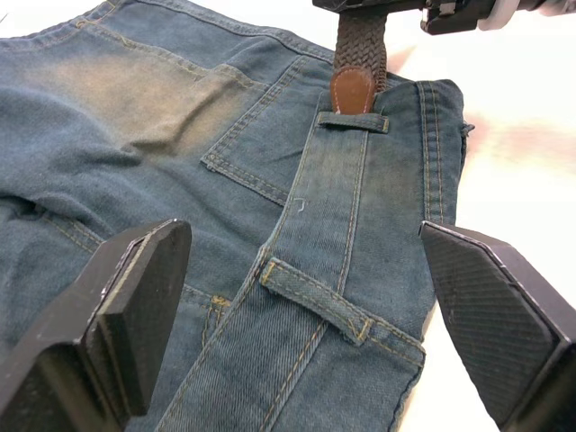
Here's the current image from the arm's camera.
Q1. Please determine how far apart the point at [54, 87] and the point at [500, 224] are. Report lengths in millimetres.
A1. approximately 399 mm

Q2. The point at [54, 87] vs the point at [269, 319], which is nearer the lens?
A2. the point at [269, 319]

Q3. Can you tell me whether the point at [376, 349] or the point at [365, 95] is closer to the camera?
A3. the point at [376, 349]

Q4. What depth does the camera see the point at [82, 160] at (millimetres)?
A4. approximately 259 mm

Q5. For the log: distance between the point at [365, 95] and the point at [376, 349] (millimetres)?
A5. approximately 185 mm

Q6. Please verify whether the lens is less than 200 mm from the point at [500, 224].
A6. no

